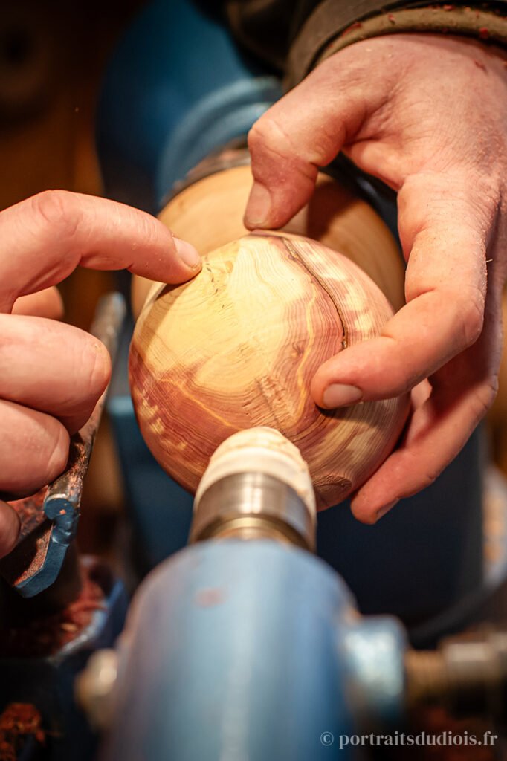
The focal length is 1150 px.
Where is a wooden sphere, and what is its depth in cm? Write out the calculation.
Position in the image: (259, 361)
Edges: (131, 341), (406, 398)
Size in the image = √((406 - 131)² + (398 - 341)²) = 281 px
Real size ≈ 9.0 cm
Distance from the camera = focal length × real size / size in the image = 1150 × 9.0 / 281 = 36.8 cm
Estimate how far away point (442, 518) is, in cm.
53.4
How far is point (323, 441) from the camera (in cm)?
36.6
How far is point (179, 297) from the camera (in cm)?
38.1
